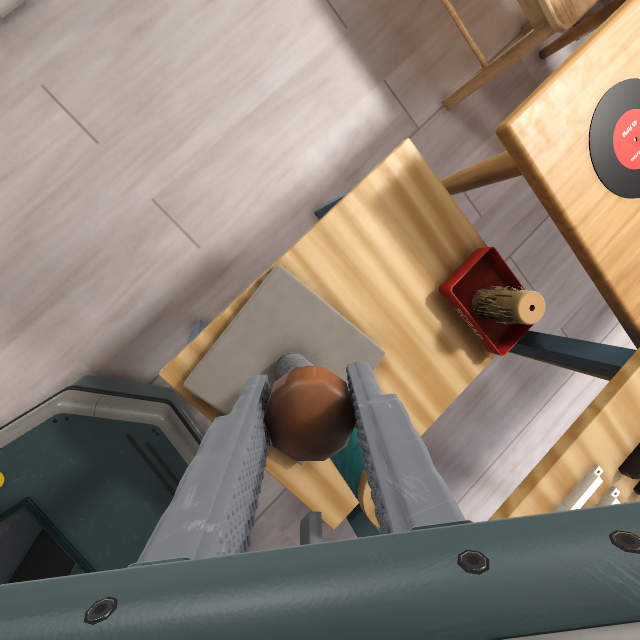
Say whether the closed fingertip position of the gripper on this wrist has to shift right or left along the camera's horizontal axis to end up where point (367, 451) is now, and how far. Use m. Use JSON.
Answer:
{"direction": "right", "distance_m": 0.019}

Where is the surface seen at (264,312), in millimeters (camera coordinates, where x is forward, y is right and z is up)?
(667, -90, 12)

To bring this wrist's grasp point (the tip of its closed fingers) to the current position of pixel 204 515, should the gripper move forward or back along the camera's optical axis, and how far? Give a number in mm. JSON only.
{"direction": "back", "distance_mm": 105}

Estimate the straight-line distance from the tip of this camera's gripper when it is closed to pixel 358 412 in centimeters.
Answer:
5.9

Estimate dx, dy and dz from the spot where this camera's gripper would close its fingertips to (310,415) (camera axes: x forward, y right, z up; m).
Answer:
(-0.040, 0.001, -0.003)

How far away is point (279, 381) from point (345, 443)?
0.039m

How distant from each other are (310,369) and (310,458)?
0.037 metres

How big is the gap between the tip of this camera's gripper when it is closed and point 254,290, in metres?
0.502

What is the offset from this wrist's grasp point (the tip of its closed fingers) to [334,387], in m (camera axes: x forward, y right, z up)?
(-0.036, 0.011, 0.008)

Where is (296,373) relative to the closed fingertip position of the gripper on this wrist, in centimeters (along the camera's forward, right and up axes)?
(-3.0, -0.5, 1.3)

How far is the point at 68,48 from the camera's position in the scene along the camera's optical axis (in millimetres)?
1043

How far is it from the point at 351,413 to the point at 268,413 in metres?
0.035

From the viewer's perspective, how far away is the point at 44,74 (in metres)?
1.036

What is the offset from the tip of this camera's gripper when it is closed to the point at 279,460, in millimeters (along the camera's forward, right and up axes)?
(528, -68, -216)

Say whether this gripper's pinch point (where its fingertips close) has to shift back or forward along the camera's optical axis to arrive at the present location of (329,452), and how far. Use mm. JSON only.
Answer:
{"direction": "back", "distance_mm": 32}

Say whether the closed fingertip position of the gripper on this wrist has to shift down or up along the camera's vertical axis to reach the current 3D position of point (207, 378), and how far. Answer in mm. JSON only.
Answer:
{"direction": "down", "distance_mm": 58}

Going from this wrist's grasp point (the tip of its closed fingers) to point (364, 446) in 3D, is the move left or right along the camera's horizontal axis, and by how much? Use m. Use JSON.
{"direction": "right", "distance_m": 0.019}

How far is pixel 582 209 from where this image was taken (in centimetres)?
61.6

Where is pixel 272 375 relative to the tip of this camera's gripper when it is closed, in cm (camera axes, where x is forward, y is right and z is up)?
(47.7, -7.4, -5.7)

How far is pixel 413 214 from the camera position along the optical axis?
75.0 centimetres
